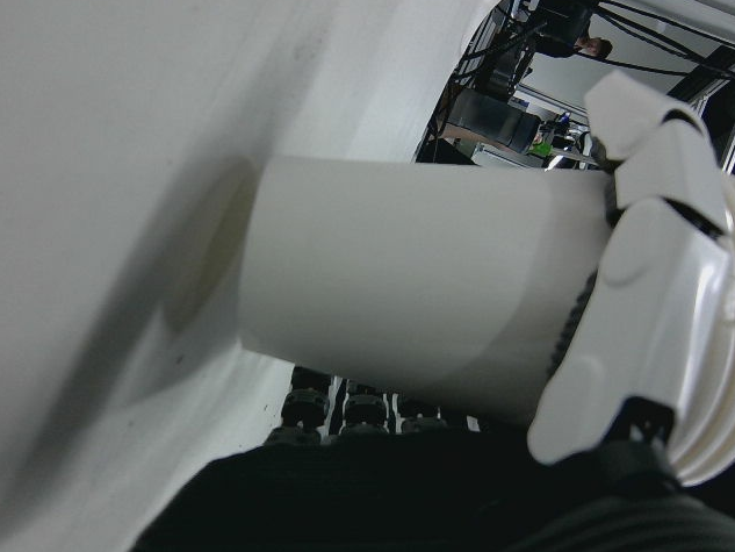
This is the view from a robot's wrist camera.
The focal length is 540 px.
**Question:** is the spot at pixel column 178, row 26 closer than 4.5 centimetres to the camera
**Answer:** No

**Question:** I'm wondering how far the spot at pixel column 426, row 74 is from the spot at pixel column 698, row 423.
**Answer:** 34.5 centimetres

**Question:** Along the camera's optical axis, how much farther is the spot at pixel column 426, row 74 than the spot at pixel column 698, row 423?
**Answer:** 30.0 centimetres

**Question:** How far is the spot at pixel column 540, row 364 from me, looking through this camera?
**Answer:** 10.9 centimetres

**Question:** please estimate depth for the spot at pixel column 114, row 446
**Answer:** 13.7 centimetres

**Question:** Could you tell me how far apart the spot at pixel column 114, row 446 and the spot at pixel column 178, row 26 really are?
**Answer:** 10.3 centimetres

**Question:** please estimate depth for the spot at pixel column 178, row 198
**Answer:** 11.5 centimetres

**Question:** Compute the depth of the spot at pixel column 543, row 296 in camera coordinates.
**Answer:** 10.6 centimetres

